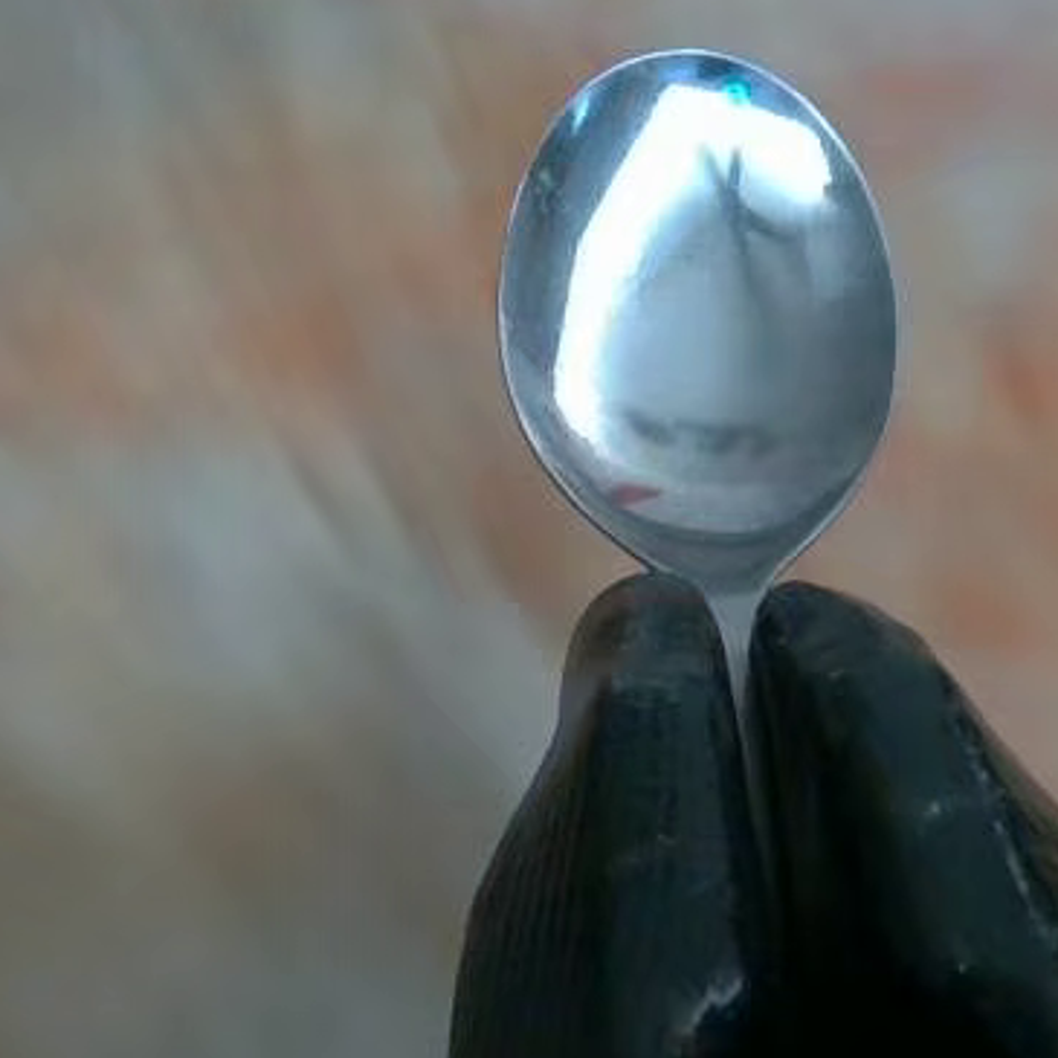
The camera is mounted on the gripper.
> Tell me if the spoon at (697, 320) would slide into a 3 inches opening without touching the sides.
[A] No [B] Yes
[B]
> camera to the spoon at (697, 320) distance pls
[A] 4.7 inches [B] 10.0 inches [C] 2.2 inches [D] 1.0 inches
[A]
